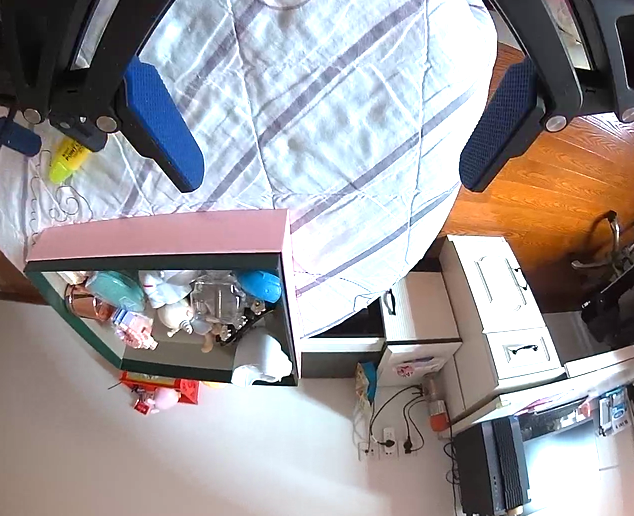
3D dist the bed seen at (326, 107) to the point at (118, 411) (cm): 166.0
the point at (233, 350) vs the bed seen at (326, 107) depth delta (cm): 22.5
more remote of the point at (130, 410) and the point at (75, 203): point at (130, 410)
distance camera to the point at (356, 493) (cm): 98.2
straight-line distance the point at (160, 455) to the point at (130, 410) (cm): 28.6
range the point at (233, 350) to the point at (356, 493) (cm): 104.9
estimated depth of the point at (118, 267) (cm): 20.8
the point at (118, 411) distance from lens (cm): 117.7
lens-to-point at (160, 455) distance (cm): 106.1
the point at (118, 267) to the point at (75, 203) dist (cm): 9.4
